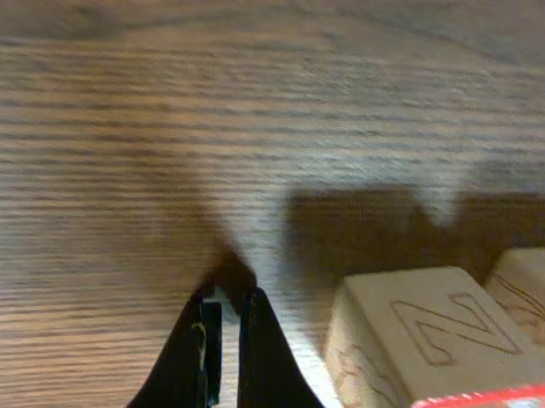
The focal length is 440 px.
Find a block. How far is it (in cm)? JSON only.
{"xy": [428, 348], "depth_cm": 8.0}
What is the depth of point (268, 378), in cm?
6.3
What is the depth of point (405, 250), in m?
0.098
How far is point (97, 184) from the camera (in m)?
0.079
